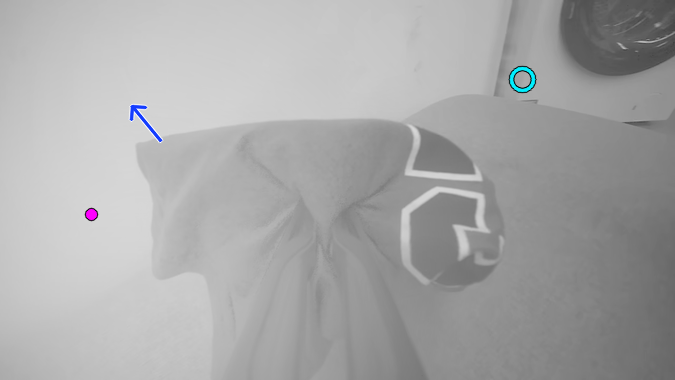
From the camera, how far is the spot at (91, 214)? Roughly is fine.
Depth: 401 millimetres.
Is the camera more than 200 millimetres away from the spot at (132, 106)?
Yes
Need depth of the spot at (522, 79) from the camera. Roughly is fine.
Close to 1030 millimetres.
